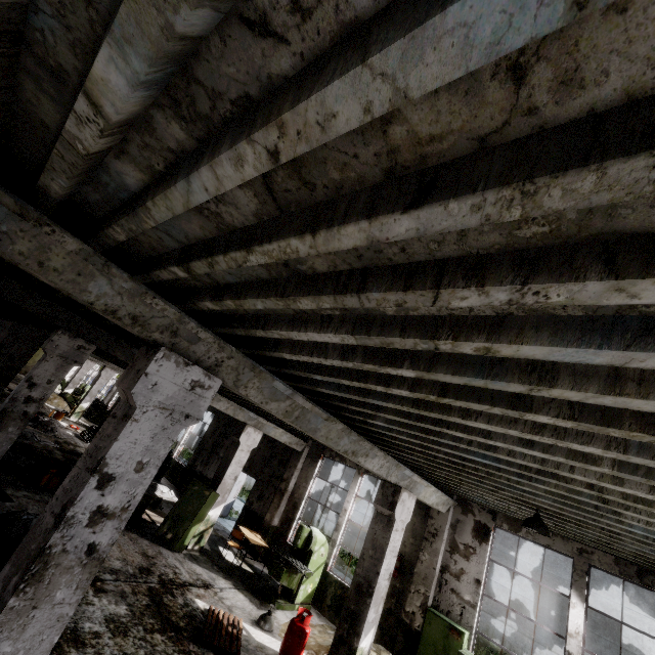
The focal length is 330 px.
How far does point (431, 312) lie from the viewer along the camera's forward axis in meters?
2.22

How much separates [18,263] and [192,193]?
2.02 m

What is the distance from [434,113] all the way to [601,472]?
389 centimetres

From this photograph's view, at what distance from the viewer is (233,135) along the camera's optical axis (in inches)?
57.6

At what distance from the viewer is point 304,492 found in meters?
12.4

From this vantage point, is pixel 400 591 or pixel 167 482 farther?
pixel 167 482

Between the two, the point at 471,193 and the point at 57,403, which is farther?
the point at 57,403

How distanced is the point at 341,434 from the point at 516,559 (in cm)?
1606

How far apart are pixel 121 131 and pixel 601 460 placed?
4.43 metres

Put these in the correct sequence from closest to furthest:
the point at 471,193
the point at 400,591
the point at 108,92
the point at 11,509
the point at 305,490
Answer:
the point at 471,193, the point at 108,92, the point at 11,509, the point at 400,591, the point at 305,490

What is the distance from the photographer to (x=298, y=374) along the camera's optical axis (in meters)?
4.53

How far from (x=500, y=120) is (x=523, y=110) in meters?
0.07

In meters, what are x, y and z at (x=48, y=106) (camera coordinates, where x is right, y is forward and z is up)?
(-1.69, 1.98, 1.34)

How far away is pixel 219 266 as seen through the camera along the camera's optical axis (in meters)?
2.55

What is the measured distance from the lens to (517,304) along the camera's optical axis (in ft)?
5.12

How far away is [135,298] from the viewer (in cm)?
325

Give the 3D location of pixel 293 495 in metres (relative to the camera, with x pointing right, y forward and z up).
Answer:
(-1.32, 12.64, -6.50)

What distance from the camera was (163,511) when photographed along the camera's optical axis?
12344mm

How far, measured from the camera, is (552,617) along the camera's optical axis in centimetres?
1388

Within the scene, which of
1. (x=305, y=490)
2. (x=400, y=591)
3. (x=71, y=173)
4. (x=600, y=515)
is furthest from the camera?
(x=305, y=490)

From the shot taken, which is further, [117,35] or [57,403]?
[57,403]

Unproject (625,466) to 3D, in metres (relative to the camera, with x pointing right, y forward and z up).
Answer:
(2.59, 2.84, -1.20)

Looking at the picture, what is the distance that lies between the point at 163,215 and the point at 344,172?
1.38 meters
